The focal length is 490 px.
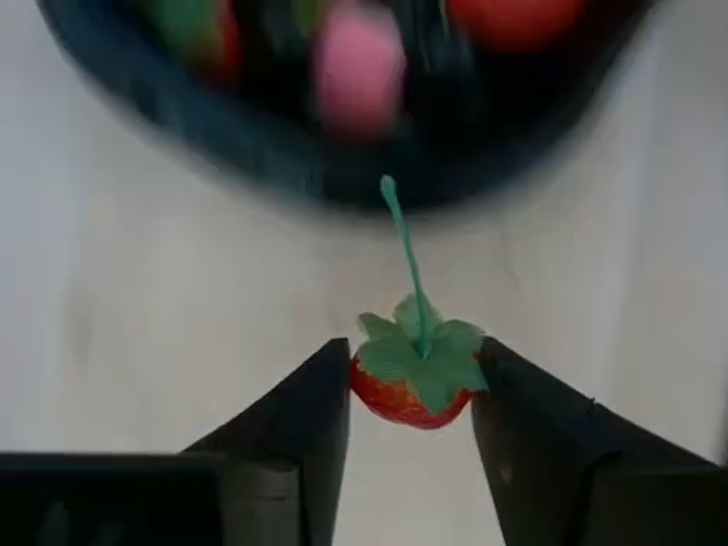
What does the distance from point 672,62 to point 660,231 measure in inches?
2.28

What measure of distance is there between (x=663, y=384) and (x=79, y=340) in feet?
0.687

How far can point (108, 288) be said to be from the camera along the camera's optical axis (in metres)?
0.165

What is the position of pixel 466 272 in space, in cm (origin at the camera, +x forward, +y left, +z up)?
(17.2, -3.6, 0.0)

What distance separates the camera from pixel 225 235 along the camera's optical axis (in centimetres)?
16.6

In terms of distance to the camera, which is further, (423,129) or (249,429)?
(423,129)

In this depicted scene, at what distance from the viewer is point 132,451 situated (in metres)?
0.171

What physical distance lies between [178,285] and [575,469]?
14.1cm

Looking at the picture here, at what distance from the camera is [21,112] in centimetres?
15.8

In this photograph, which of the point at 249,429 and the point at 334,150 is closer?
the point at 249,429

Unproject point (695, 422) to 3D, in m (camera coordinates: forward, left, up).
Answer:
(0.183, -0.124, -0.056)

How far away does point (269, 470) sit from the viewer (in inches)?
1.88

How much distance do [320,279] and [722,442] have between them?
0.533ft

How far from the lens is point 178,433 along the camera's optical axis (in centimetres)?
17.1

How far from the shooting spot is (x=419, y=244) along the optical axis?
0.558ft

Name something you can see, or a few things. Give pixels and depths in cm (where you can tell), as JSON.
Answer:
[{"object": "red strawberry", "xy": [404, 396], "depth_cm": 9.4}, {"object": "green cap", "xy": [419, 352]}]

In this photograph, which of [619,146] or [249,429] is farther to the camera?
[619,146]

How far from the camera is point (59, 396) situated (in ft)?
0.549
